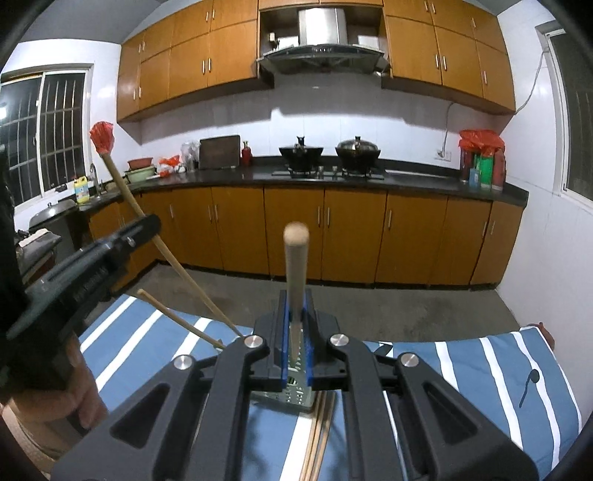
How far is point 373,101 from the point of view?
1.504 m

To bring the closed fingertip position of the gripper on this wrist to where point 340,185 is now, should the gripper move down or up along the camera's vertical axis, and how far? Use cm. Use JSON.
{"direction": "up", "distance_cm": 36.6}

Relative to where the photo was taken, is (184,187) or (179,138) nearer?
(184,187)

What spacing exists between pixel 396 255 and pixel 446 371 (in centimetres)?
116.9

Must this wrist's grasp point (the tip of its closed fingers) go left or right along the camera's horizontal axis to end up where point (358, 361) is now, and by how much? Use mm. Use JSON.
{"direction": "right", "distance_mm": 20}

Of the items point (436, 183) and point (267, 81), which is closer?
point (436, 183)

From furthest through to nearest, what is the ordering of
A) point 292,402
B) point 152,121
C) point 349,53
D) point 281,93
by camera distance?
point 152,121 → point 281,93 → point 349,53 → point 292,402

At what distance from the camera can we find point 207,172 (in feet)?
5.857

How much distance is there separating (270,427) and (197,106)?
237.0 cm

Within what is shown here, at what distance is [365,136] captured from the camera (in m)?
1.639

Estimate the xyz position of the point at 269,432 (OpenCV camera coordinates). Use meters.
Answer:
(-0.039, 0.289, 0.251)

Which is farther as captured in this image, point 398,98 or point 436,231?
point 398,98

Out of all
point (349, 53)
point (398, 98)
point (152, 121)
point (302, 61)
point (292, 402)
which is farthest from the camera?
point (152, 121)

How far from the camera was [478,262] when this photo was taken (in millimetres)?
1281

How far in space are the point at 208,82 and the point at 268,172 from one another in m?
0.883

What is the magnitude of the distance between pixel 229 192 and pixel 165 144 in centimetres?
129.4

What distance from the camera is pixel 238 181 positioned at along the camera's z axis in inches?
55.48

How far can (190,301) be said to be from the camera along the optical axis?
1467mm

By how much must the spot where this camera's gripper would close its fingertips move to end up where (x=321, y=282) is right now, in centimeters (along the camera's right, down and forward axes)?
(18.7, 26.4, 150.5)

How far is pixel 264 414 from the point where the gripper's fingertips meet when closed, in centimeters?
28.8

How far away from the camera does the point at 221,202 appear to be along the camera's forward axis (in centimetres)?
149.2

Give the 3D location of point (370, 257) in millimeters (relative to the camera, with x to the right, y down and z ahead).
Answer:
(500, 107, 1459)

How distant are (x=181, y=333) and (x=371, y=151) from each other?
1434mm

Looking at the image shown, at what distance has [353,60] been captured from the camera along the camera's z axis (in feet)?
3.789

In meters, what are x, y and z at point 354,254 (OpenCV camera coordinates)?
(0.393, 0.084, 1.471)

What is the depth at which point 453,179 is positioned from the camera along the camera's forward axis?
150.6 centimetres

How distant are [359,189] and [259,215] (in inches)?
25.94
